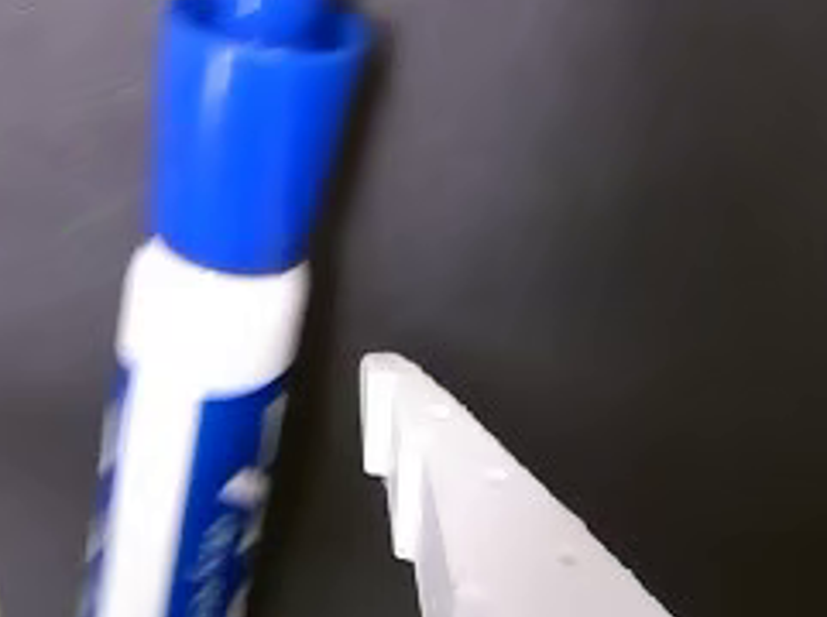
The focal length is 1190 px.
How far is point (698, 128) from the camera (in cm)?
11.8
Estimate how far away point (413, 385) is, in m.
0.122
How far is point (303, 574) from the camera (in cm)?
14.2
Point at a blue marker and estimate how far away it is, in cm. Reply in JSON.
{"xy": [197, 526], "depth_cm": 11.8}
